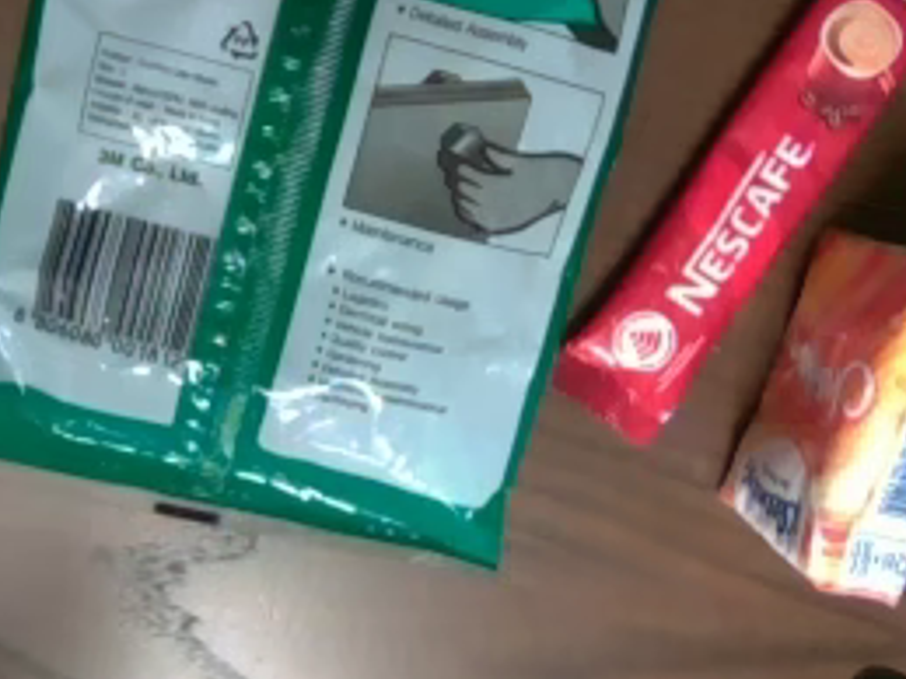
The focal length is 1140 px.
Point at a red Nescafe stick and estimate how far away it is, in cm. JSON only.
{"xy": [802, 138], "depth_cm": 26.2}
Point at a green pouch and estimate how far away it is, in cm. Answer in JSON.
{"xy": [313, 82], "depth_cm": 24.6}
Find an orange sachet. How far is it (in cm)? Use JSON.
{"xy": [886, 411], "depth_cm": 23.4}
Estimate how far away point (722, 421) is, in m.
0.29
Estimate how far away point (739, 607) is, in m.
0.30
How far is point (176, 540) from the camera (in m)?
0.29
